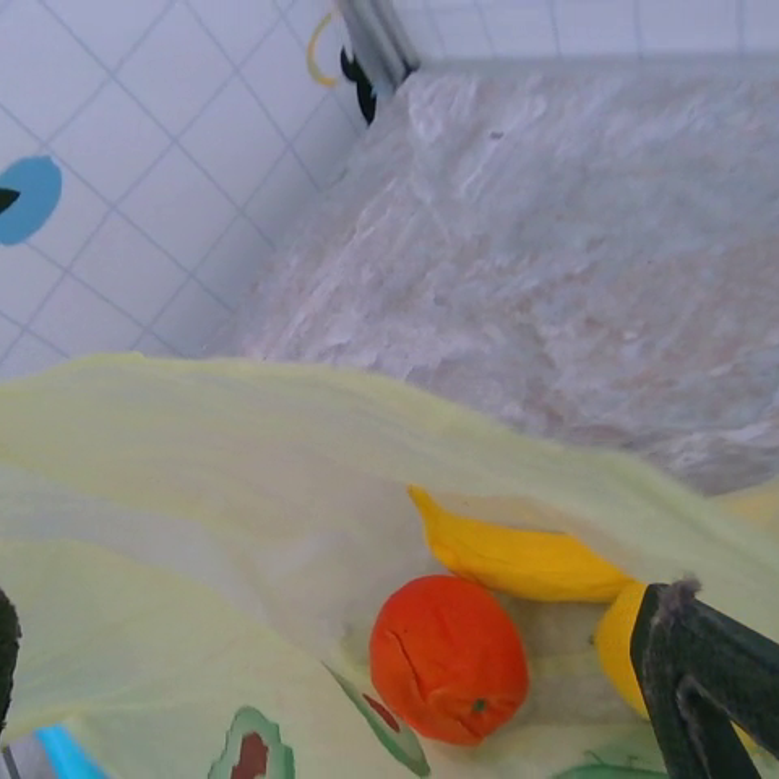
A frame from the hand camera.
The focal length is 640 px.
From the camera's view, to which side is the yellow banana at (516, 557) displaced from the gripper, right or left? right
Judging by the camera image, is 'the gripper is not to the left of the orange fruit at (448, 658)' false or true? false
